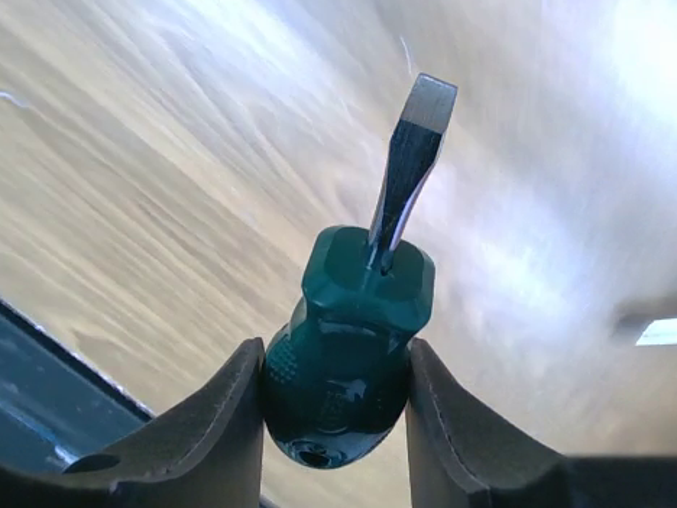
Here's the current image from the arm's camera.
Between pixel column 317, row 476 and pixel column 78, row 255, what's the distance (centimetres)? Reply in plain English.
Straight line: 17.7 centimeters.
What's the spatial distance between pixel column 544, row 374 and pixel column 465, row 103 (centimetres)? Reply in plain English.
It comes to 13.0 centimeters.
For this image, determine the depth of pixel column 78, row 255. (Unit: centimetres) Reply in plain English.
Around 29.4 centimeters.
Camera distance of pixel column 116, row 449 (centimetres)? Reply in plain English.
It's 8.0 centimeters away.
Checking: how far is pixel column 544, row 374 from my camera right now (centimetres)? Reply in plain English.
Approximately 25.9 centimeters.
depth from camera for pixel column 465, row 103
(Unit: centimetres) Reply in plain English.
Its depth is about 21.7 centimeters.
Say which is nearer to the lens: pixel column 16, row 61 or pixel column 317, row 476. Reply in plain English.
Going with pixel column 16, row 61.
